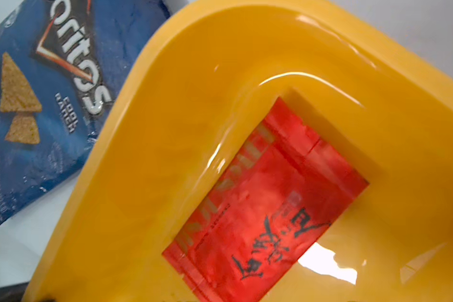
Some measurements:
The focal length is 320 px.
For a two-finger grasp, how wide is the red sachet? Reply in plain English.
It measures about 5.1 centimeters.

Given the red sachet and the chip bag at (52, 64), return the one closer to the camera. Reply in plain English.
That's the red sachet.

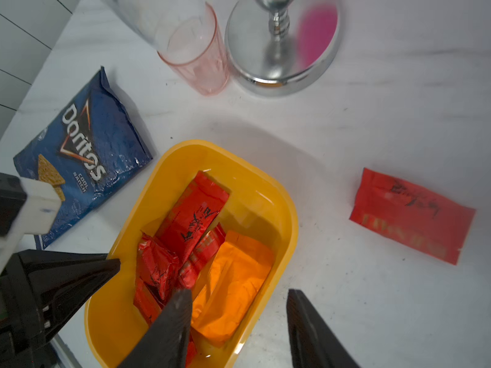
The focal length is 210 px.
Given the chip bag at (88, 152) and the red tea bag at (205, 251), return the one closer to the camera. Reply in plain English.
That's the red tea bag.

